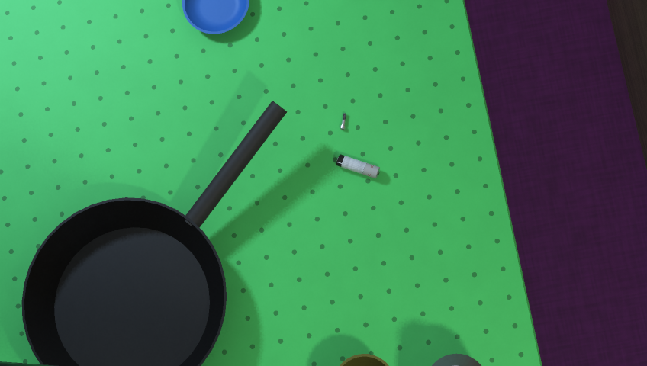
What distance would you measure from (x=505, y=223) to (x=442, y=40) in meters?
0.235

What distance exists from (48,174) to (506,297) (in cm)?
56.9

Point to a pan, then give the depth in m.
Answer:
[134, 278], 1.795 m

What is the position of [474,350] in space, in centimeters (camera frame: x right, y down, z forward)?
(17.3, 19.1, 173.7)

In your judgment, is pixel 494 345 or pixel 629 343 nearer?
pixel 494 345

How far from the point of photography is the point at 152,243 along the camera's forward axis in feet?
5.913

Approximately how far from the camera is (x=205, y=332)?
176.4 cm

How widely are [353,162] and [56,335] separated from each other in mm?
404

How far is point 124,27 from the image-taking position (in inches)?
73.78

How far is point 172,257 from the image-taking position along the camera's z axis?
5.892 feet

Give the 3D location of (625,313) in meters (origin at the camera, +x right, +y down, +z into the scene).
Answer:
(0.472, 0.205, 2.379)

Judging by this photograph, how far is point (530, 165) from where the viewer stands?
2.450 m

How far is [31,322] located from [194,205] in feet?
0.760

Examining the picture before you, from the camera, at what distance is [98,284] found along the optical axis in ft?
5.897

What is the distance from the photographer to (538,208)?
2.433 meters

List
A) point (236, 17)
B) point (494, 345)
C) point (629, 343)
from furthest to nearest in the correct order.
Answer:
point (629, 343), point (236, 17), point (494, 345)

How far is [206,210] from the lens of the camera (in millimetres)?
1762
